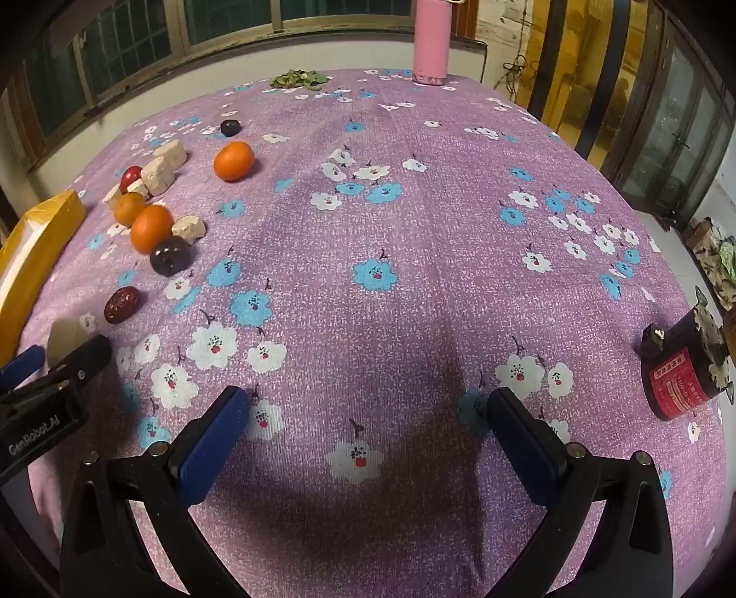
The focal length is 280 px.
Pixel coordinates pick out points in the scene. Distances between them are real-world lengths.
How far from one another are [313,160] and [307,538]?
24.9 cm

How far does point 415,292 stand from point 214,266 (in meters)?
0.110

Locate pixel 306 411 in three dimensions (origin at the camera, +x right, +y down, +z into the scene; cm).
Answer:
(-2.4, 4.2, 10.7)

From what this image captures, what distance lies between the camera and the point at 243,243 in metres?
0.156

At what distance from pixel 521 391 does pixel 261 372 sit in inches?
4.59

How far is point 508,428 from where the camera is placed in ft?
0.272

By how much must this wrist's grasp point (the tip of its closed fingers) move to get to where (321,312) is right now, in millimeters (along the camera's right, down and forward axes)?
(-22, -34, 4)

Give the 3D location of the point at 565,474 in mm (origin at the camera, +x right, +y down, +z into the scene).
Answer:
(54, 45, 52)

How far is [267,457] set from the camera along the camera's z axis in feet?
0.314

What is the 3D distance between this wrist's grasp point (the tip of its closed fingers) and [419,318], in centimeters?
3.9

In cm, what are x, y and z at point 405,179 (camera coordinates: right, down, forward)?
(3.0, -9.5, 19.4)

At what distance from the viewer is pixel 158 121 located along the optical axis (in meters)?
0.349

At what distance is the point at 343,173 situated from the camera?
19.9cm

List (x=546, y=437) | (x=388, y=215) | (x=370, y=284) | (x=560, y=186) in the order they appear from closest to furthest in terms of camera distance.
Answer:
(x=546, y=437), (x=370, y=284), (x=388, y=215), (x=560, y=186)

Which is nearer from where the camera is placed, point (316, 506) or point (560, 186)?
point (316, 506)

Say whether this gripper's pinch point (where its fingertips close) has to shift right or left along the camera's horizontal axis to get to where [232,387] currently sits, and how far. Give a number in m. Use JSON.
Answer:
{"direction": "left", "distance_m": 0.053}

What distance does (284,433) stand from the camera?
10.2 centimetres

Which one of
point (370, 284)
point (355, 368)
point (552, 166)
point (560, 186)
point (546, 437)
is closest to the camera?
point (546, 437)

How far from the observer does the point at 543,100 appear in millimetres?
829

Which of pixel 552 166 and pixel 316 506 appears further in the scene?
pixel 552 166

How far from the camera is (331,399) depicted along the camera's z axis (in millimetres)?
110

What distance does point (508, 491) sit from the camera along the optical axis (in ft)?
0.277

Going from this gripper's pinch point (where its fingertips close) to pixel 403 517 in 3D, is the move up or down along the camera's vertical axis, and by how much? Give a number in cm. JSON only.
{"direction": "down", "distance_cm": 4.1}

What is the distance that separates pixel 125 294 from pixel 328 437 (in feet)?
0.469

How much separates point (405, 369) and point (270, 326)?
0.065 meters

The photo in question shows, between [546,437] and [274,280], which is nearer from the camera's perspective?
[546,437]

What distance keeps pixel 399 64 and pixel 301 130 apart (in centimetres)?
106.6
